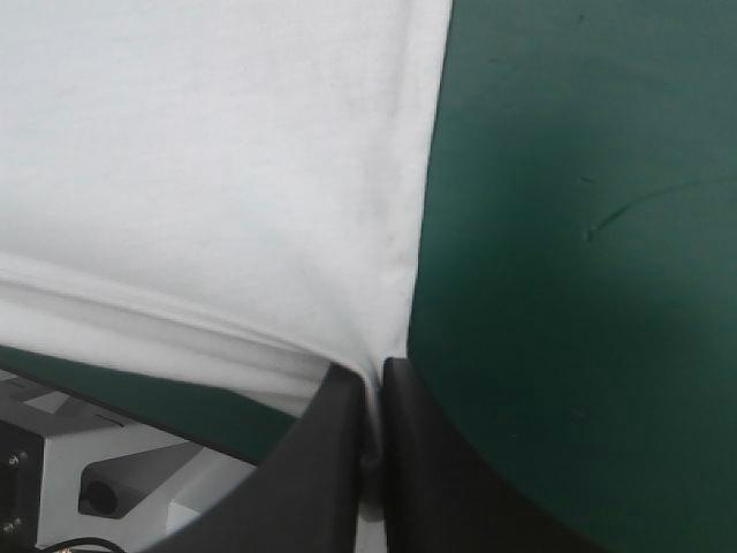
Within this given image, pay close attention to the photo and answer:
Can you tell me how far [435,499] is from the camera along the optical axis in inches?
2.76

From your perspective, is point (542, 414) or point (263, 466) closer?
point (263, 466)

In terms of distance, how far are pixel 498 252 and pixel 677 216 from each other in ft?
0.14

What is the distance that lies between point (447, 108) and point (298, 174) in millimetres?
45

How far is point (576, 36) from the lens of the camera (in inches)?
5.40

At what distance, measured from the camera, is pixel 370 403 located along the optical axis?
0.11m

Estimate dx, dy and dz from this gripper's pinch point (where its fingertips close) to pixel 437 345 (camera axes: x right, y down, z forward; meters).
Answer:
(0.018, -0.005, 0.038)

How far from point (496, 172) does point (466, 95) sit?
0.02m

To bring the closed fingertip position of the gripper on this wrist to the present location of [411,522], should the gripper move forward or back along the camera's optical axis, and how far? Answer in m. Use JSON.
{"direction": "back", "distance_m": 0.055}

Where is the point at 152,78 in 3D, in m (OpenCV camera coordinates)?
(-0.063, -0.051, 0.169)

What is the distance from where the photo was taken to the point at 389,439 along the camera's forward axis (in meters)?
0.10

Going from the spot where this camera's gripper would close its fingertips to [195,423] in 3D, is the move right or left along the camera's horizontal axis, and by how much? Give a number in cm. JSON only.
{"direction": "left", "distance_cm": 5.7}

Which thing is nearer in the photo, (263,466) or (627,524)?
(263,466)

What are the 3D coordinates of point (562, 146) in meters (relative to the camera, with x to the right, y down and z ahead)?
(0.049, -0.026, 0.143)

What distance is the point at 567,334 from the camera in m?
0.15

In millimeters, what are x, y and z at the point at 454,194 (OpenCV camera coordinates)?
(23, -15, 149)

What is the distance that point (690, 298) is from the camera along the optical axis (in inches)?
5.58

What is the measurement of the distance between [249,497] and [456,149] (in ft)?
0.34

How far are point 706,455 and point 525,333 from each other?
54 mm

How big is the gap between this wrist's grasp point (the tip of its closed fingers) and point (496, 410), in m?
0.05

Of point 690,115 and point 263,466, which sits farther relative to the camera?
point 690,115

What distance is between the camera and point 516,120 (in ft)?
0.47

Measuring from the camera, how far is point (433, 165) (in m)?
0.15

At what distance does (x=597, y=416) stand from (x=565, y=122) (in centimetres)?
7.8

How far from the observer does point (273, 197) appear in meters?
0.16
